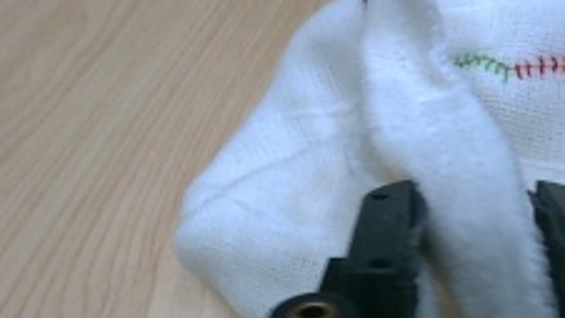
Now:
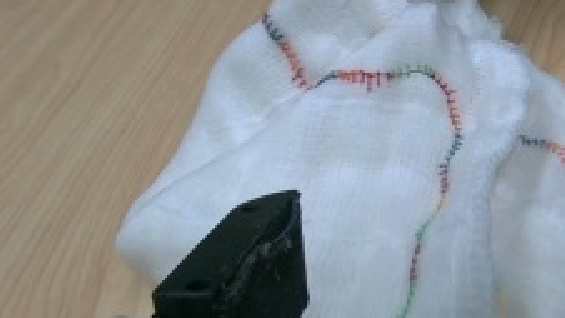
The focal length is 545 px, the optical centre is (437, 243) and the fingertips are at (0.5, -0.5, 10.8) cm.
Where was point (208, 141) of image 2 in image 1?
[289, 127]
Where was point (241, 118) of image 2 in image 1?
[327, 104]
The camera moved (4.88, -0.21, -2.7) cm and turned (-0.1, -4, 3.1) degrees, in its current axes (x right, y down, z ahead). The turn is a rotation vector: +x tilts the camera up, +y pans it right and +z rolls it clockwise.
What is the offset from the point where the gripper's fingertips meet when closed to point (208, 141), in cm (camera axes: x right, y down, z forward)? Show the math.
In image 1: (289, 127)
Lens distortion: small
Without the rotation = (289, 127) rotated by (0.1, 4, -3.1) degrees = (323, 135)
Shift in x = 323 - 208 = 115 px
Pixels from centre = 323 - 437 = -114 px
Depth = (focal length × move right - pixels from centre × move ahead) / shift = (545 × 4.88 - (-114) × (-2.7)) / 115 = (2659.6 - 307.8) / 115 = 2351.8 / 115 = 20.5 cm
Right of the camera = (x - centre x) × depth / focal length = (208 - 437) × 20.5 / 545 = -8.6 cm
Down from the camera = (y - centre y) × depth / focal length = (141 - 243) × 20.5 / 545 = -3.8 cm
Offset = (right, down, depth) - fingertips = (-8.6, -3.8, 20.5) - (0.5, -0.5, 10.8) = (-9.1, -3.3, 9.7) cm
Between the fingers? no
